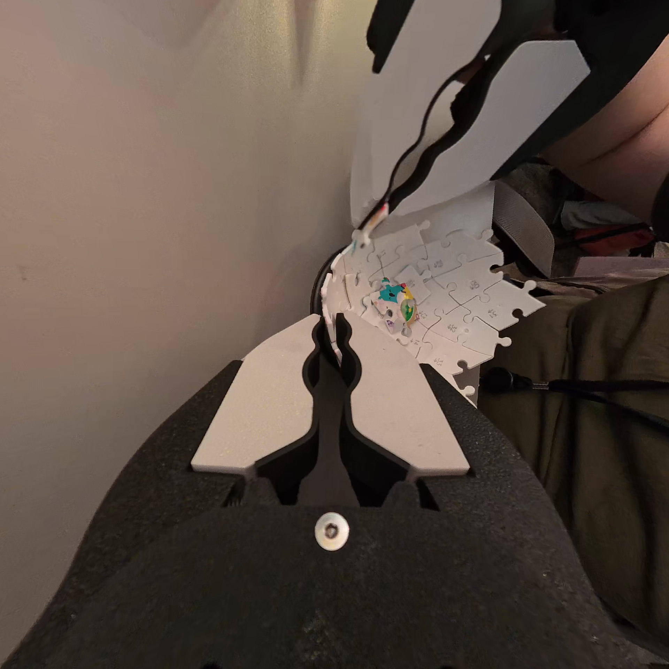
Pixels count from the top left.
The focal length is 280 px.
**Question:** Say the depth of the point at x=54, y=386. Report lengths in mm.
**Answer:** ~107 millimetres

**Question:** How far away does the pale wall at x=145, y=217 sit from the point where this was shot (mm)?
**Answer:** ~125 millimetres

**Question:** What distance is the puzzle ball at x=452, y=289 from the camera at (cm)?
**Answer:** ~17.9 centimetres

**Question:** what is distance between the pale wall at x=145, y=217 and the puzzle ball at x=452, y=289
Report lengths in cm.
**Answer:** ~17.0 centimetres

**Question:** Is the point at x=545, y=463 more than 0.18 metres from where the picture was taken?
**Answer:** Yes

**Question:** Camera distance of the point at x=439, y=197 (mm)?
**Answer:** ~122 millimetres

